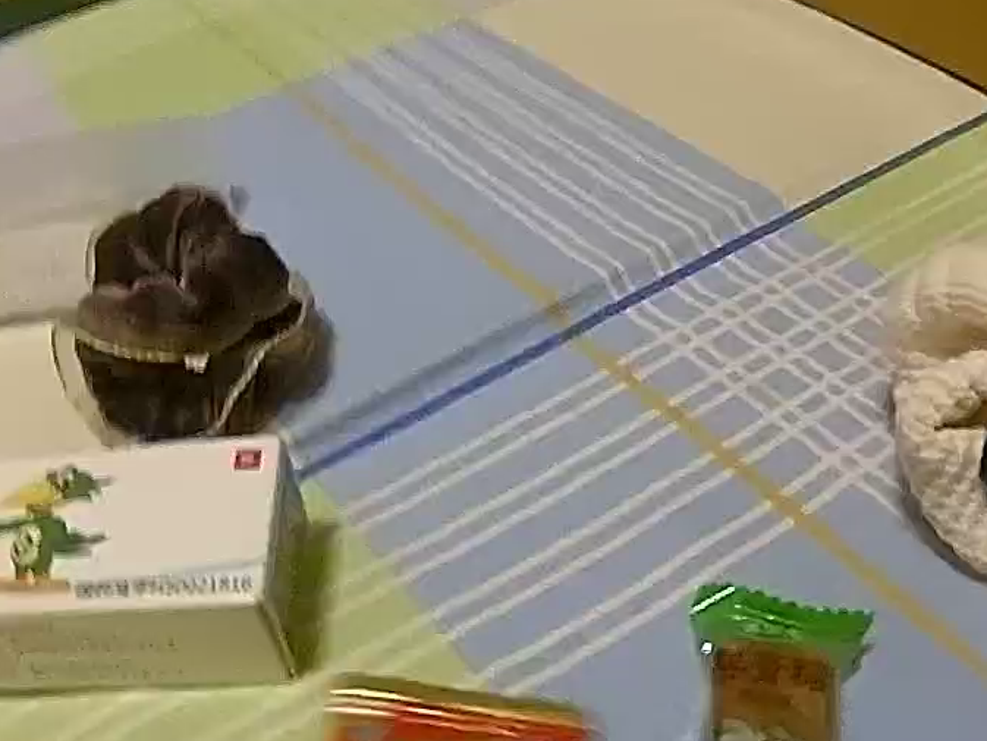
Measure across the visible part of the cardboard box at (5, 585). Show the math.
Actual size ~ 4.4 cm
Edges: (1, 464), (10, 690)
Size in the image = sqrt((10 - 1)**2 + (690 - 464)**2) = 226 px
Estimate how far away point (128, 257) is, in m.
0.245
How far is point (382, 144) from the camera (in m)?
0.320
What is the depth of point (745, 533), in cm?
20.3
